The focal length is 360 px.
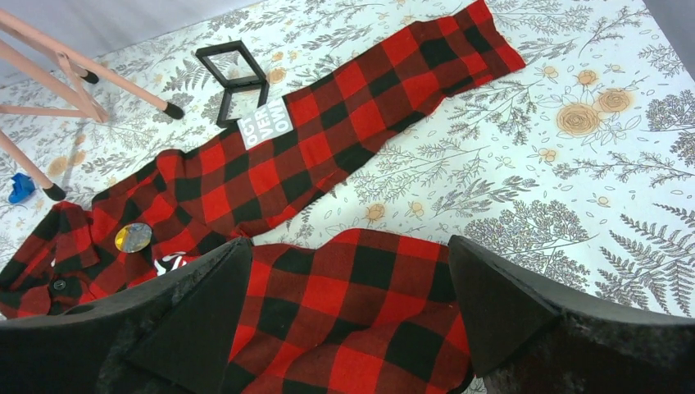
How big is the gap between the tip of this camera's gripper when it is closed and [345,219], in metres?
0.248

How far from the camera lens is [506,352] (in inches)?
3.73

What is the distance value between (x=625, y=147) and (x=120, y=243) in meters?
0.578

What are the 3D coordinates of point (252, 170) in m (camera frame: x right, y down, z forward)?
(-0.123, -0.039, 0.444)

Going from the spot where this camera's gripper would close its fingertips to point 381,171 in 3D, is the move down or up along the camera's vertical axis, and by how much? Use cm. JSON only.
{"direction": "up", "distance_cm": 5.2}

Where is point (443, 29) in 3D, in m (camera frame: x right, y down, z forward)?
(0.113, -0.208, 0.427)

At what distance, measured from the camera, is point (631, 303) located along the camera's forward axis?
11.57 inches

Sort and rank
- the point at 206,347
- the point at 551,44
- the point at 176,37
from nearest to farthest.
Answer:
1. the point at 206,347
2. the point at 551,44
3. the point at 176,37

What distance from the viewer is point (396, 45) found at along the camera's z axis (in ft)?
1.448

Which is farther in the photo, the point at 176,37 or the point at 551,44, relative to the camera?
the point at 176,37

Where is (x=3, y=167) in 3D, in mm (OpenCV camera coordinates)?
(-610, -58, 617)

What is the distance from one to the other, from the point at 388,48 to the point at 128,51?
0.518 metres

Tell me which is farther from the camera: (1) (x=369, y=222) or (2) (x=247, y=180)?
(2) (x=247, y=180)

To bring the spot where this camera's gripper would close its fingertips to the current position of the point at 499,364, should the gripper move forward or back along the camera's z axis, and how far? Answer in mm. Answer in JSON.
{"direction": "back", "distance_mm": 50}

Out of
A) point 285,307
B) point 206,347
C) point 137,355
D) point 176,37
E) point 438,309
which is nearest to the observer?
point 137,355

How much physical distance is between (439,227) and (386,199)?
0.066m

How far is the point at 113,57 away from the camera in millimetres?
661

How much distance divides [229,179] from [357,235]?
196 mm

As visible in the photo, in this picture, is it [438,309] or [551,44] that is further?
[551,44]

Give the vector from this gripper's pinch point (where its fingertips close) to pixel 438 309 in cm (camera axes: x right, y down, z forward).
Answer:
(7.9, 7.7, 16.5)

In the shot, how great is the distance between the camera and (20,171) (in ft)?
1.969

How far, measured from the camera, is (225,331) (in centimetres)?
12.0

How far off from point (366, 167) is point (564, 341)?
354 mm

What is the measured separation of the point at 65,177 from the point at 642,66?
79.4cm

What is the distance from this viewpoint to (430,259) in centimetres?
33.9

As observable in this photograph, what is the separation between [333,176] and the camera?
1.359ft

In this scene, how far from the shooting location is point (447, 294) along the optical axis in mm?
326
